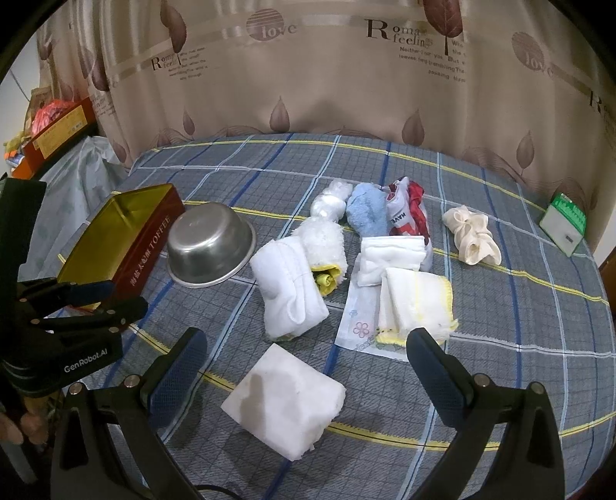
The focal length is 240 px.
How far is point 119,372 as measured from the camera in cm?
18.1

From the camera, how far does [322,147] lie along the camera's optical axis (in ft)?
1.415

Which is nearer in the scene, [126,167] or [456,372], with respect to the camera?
[456,372]

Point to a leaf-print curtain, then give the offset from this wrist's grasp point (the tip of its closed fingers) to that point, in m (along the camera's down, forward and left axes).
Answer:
(347, 77), offset (-0.386, 0.218, -0.076)

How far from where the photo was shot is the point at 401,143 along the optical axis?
42.4 centimetres

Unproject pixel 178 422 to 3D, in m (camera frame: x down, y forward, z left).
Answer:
(0.148, 0.156, 0.118)

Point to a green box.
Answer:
(564,223)

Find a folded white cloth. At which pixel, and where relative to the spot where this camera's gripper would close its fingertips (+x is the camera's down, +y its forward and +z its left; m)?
(285,400), offset (0.065, 0.021, 0.017)

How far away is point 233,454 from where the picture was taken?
0.142 m

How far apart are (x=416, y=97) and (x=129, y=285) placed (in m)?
0.554

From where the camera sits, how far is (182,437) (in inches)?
5.79

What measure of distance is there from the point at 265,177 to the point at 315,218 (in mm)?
186

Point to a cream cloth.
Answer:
(472, 235)

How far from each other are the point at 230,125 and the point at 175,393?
60.3 centimetres

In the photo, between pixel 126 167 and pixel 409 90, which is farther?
pixel 126 167

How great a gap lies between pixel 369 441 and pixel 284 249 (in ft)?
0.586

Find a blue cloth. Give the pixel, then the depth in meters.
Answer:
(366, 212), 0.270 meters

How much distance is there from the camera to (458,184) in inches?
13.85

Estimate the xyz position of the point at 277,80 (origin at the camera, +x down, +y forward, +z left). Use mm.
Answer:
(-375, 386, 60)

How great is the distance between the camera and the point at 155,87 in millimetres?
432

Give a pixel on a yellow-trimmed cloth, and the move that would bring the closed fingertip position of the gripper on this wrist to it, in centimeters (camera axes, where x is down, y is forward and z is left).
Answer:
(416, 308), offset (0.5, 5.8, -9.4)

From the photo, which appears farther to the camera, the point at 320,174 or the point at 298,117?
the point at 298,117

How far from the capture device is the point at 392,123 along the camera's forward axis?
1.301 feet
